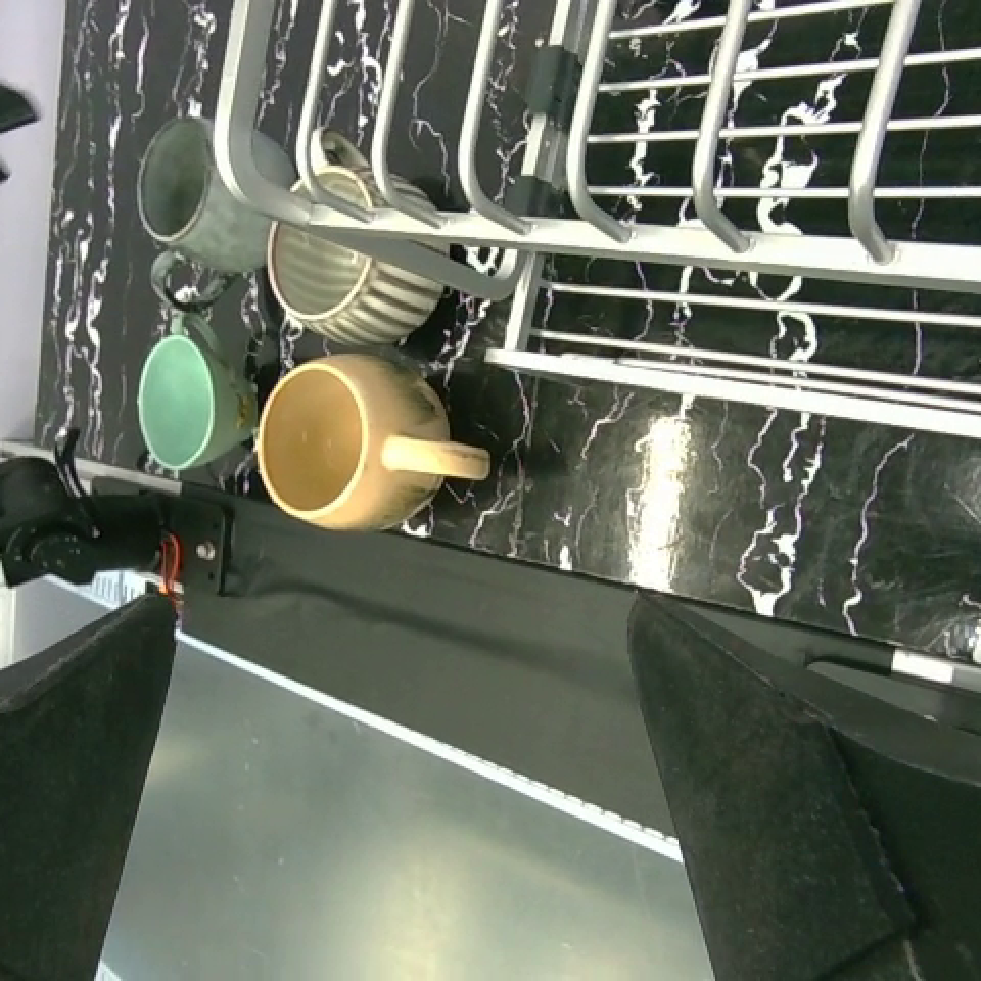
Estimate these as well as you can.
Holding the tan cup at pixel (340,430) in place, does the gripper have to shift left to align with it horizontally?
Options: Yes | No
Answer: Yes
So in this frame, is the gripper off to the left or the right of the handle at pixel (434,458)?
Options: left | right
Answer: left
